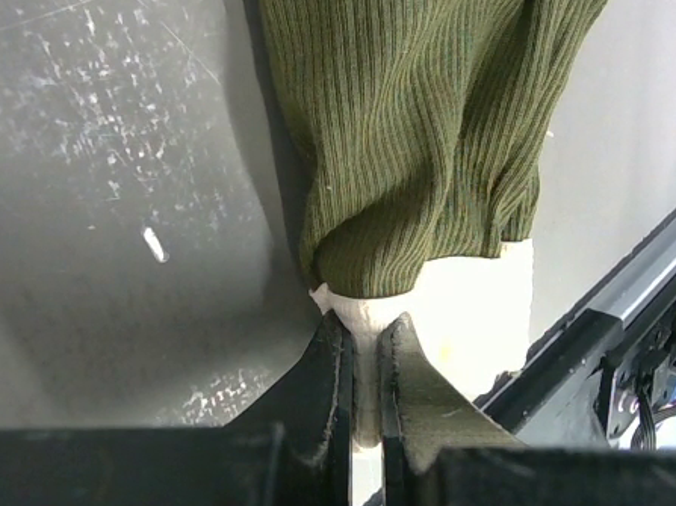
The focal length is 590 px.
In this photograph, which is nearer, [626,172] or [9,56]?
[9,56]

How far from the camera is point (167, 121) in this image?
0.106m

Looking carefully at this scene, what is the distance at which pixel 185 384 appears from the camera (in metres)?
0.127

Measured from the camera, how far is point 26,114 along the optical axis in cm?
9.0

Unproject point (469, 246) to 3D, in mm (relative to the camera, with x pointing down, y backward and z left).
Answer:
(-2, -150, -34)

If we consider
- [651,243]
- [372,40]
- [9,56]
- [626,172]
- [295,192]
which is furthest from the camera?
[651,243]

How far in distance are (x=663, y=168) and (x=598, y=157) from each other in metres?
0.076

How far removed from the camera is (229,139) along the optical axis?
4.53 inches

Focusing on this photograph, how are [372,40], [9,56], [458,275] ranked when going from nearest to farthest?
[9,56], [372,40], [458,275]

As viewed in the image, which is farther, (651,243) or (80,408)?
(651,243)

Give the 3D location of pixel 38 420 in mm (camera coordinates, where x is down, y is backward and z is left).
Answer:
(30, -108, 54)

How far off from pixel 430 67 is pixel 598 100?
0.389 ft

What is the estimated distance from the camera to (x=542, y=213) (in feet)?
0.688

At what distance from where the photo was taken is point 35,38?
8.8 centimetres

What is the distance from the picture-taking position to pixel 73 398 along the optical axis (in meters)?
0.111

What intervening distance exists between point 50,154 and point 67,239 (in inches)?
0.57

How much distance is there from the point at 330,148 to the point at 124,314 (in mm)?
50

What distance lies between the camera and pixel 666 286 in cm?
32.8

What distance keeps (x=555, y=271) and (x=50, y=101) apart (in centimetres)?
19.4

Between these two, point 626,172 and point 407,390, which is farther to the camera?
point 626,172

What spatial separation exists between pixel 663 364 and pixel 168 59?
1.056 feet

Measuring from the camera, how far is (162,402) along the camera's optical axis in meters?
0.125

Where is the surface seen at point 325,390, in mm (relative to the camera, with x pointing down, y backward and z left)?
(22, -93, 2)
